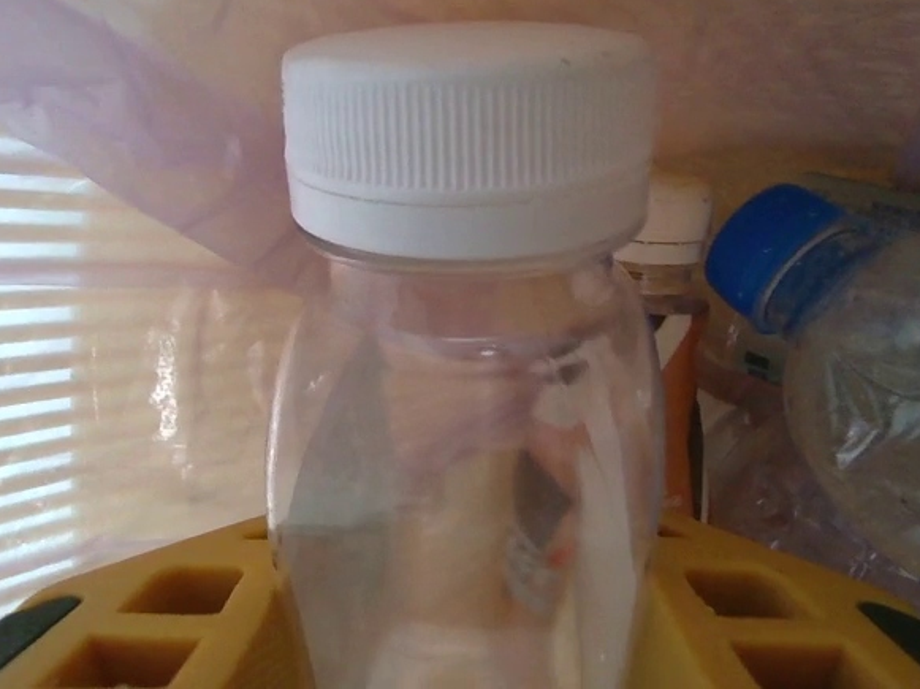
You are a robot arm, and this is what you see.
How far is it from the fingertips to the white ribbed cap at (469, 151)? 2.4 in.
